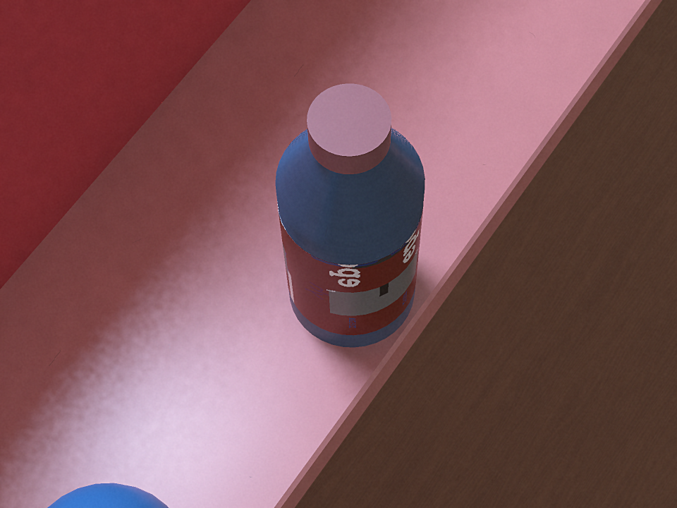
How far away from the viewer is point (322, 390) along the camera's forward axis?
557mm

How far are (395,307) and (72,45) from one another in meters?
0.176

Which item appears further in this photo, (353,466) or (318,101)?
(353,466)

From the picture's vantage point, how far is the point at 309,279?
0.511 meters

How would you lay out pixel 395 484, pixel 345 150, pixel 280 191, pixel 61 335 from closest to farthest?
pixel 345 150 < pixel 280 191 < pixel 61 335 < pixel 395 484

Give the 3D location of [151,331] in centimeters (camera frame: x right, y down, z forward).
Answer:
(-8.5, 3.5, 57.0)

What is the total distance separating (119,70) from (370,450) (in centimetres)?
87.0

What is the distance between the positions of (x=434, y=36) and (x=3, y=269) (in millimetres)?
242

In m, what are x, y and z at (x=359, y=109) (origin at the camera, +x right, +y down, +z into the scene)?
(0.007, -0.051, 0.446)

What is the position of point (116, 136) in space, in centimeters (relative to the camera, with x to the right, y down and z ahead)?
(-10.6, -5.6, 59.9)

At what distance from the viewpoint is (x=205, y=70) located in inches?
24.81

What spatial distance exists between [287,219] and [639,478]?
0.977 metres

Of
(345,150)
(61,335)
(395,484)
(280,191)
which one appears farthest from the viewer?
(395,484)

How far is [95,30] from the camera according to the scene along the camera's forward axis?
0.533 metres

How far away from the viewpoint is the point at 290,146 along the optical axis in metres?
0.487

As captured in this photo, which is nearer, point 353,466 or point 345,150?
point 345,150

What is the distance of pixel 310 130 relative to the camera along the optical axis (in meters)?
0.442

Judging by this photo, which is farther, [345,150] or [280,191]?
[280,191]

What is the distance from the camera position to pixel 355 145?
44.0 centimetres

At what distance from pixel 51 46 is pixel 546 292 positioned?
3.333ft

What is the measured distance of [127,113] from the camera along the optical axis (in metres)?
0.598

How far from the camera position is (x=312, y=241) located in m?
0.476

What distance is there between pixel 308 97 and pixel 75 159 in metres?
0.120
